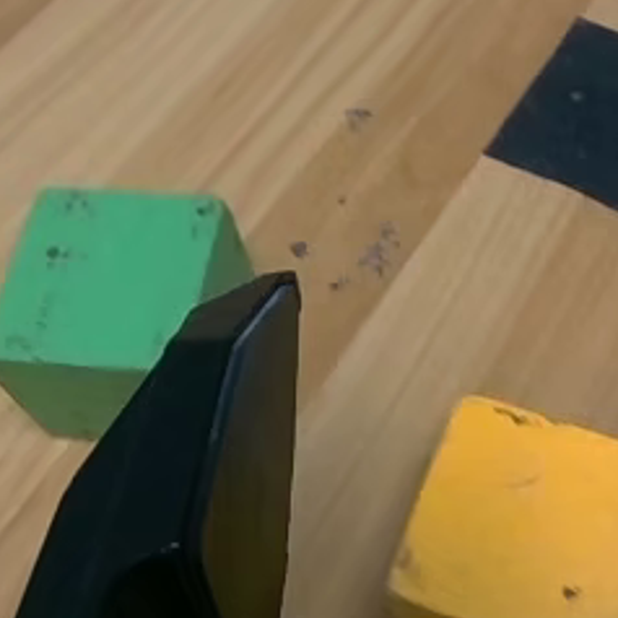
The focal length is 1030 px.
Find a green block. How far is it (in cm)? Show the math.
Pixel: (112, 299)
Edges: (0, 385), (186, 192)
Apparent size = √((186 - 0)² + (385 - 192)²) = 268 px
Real size ≈ 5.2 cm
Depth = focal length × real size / apparent size = 1030 × 5.2 / 268 = 20.0 cm
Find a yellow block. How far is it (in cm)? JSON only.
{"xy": [528, 528], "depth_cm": 16.9}
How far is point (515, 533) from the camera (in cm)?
16.9
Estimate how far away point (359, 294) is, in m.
0.24
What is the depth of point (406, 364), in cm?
22.8
